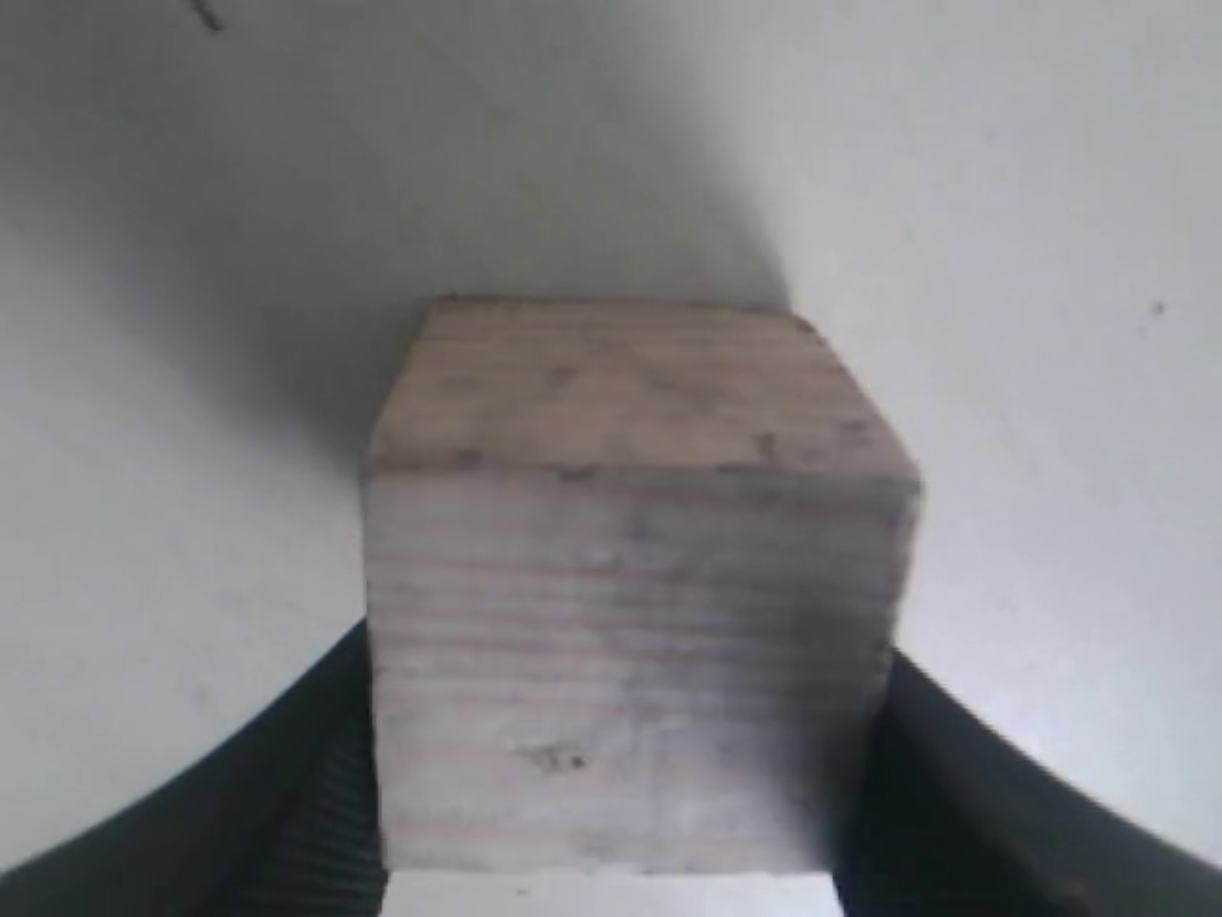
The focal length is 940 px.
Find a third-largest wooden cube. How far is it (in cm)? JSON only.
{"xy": [631, 593], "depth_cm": 8.6}
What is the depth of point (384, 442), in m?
0.08
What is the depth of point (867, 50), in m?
0.12
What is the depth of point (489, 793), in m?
0.08
